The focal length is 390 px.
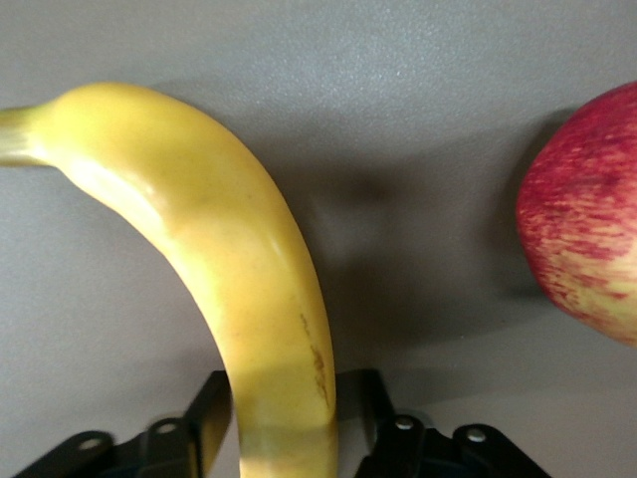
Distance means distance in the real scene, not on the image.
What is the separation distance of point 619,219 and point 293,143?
9.1 cm

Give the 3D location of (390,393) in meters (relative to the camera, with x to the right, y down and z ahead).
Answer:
(0.028, 0.060, 0.153)

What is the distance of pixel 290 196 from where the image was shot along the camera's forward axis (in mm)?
133

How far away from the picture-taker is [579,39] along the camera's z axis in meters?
0.11

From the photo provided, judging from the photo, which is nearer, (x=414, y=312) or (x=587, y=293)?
(x=587, y=293)

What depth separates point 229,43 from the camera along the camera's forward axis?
12.0cm

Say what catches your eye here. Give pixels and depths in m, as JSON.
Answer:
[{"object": "apple", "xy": [587, 250], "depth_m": 0.088}, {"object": "banana", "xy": [240, 259], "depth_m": 0.104}]

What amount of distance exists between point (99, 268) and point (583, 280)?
15.7cm

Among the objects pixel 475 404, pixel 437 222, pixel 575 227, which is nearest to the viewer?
pixel 575 227

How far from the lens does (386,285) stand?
0.14 meters

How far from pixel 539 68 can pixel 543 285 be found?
0.07 meters

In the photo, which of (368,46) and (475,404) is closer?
(368,46)

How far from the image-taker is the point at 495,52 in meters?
0.12

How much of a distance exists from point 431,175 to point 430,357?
2.72 inches

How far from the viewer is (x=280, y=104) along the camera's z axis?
124 millimetres

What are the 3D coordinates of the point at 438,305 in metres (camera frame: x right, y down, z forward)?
(0.043, 0.023, 0.141)

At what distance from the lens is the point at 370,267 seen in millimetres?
139

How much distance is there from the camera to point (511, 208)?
0.13m
